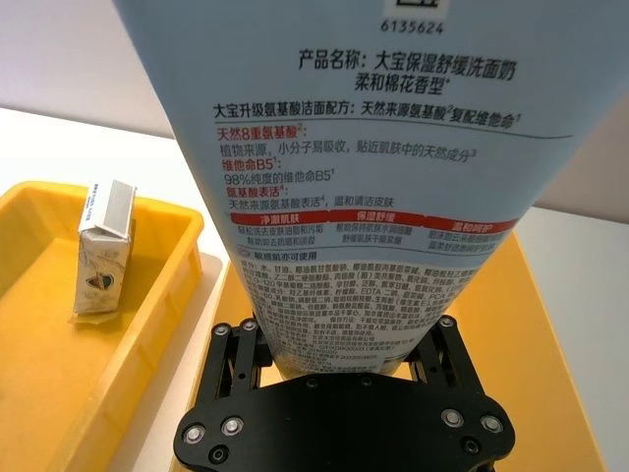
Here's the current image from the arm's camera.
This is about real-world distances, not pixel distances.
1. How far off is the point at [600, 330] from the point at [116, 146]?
around 0.602 m
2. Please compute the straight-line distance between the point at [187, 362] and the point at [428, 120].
around 0.317 m
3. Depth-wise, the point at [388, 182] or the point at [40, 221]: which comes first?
the point at [388, 182]
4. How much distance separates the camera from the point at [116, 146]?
around 0.500 m
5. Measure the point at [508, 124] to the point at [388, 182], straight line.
around 0.021 m
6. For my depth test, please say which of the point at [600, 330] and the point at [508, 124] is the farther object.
the point at [600, 330]
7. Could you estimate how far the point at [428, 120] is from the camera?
around 0.061 m
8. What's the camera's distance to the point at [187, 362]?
around 0.324 m
